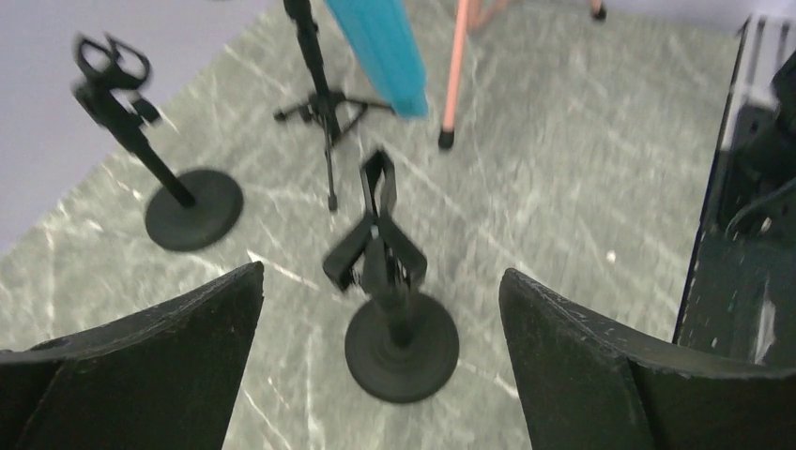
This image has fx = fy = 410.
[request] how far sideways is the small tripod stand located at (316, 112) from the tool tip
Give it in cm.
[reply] 8.8 centimeters to the left
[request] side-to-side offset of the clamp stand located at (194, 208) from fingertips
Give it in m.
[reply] 0.233 meters to the left
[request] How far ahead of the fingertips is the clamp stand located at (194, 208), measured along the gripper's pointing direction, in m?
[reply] 0.232 meters
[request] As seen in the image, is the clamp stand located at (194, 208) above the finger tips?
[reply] Yes
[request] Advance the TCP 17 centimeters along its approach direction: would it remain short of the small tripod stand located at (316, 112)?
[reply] Yes
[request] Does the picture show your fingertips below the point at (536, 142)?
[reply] Yes
